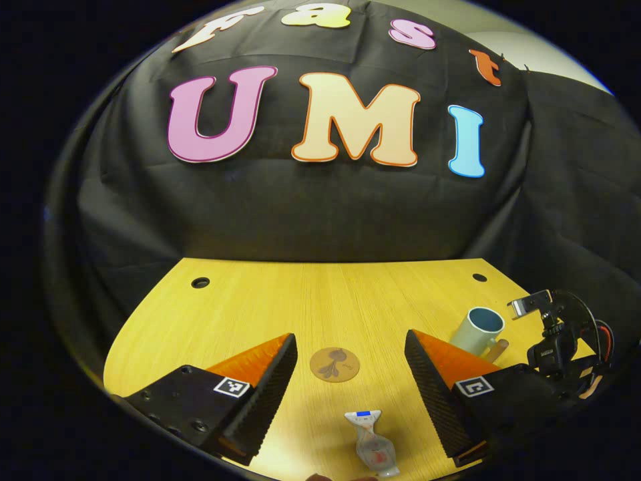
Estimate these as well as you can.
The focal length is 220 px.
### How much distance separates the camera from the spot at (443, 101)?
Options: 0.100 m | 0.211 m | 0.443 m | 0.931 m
0.443 m

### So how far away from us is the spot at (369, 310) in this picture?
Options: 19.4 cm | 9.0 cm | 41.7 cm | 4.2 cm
41.7 cm

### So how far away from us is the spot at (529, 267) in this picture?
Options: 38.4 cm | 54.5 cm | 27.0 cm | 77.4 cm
54.5 cm

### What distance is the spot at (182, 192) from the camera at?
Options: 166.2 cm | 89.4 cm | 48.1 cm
48.1 cm

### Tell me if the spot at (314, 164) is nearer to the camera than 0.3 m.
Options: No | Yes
No

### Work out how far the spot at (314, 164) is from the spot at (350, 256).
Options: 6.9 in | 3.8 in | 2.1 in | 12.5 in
12.5 in

